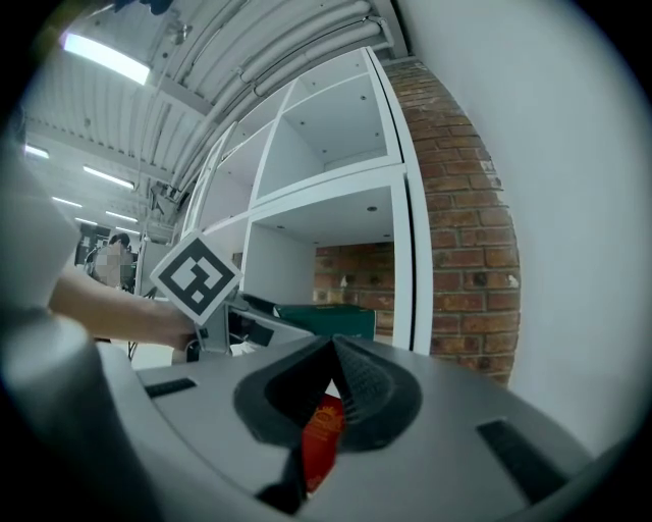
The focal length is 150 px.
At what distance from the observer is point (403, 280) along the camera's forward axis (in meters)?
0.134

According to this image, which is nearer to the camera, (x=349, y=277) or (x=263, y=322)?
(x=263, y=322)

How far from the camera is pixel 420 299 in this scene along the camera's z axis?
128 mm

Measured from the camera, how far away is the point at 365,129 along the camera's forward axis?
0.370 meters

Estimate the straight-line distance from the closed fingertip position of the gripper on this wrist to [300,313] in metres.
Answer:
0.100

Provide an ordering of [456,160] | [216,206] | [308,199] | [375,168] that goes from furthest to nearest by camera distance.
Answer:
[216,206], [456,160], [308,199], [375,168]

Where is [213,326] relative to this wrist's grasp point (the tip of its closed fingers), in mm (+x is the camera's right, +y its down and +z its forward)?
(-102, 10, 12)

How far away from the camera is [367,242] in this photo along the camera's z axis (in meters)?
0.381

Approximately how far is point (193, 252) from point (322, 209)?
6.76 inches

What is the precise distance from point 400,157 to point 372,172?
0.040 metres

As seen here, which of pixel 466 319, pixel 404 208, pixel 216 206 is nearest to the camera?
pixel 404 208

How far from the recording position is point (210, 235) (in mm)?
432

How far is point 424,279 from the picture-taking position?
0.424 ft

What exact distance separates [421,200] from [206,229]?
2.085ft

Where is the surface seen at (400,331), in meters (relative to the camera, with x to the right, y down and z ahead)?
(0.067, 0.067, 0.128)

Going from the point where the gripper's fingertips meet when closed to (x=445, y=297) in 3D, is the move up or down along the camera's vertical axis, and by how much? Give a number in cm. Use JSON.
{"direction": "down", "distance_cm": 4.7}

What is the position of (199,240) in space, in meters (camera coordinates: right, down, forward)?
(-0.113, -0.018, 0.110)

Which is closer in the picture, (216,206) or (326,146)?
(326,146)

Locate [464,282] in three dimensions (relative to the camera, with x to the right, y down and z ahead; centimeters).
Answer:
(36.2, 6.1, 33.2)

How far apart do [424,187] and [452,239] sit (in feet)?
0.605

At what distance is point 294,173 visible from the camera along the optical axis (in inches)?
15.17

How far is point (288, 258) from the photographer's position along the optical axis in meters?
0.364

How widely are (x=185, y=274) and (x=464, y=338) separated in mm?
562

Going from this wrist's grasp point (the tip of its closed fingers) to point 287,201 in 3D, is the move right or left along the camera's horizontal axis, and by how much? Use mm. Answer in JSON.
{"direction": "left", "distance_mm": 59}

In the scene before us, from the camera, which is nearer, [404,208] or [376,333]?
[404,208]

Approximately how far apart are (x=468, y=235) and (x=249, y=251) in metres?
0.544

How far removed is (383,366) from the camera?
0.061 meters
